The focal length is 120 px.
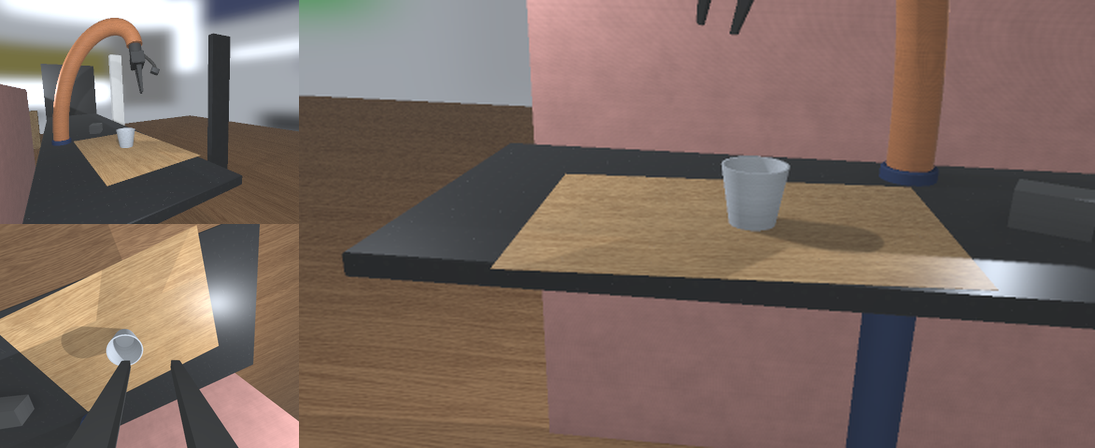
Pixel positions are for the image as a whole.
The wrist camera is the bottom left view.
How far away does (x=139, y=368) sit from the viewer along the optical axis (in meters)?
0.392

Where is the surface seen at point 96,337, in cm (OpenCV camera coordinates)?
(-14.9, 0.3, 32.3)

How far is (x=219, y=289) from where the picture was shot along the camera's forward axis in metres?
0.346

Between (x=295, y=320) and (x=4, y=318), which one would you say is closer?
(x=4, y=318)

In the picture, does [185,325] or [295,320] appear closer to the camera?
[185,325]

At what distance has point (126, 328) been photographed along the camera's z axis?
1.088 ft

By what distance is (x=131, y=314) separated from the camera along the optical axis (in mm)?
319

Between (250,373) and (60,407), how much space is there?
2.300 meters

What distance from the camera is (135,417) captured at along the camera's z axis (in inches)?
18.98

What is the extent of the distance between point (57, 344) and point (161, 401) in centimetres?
42.0

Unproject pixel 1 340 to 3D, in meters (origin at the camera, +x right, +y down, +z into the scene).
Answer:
(-0.357, 0.010, 0.280)

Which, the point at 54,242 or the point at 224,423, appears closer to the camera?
the point at 224,423

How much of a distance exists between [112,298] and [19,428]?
0.532 metres

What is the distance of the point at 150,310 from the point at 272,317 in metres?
1.873

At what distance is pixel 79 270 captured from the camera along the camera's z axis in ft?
2.837

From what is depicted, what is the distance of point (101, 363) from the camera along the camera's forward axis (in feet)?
1.172

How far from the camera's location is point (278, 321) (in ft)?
4.837
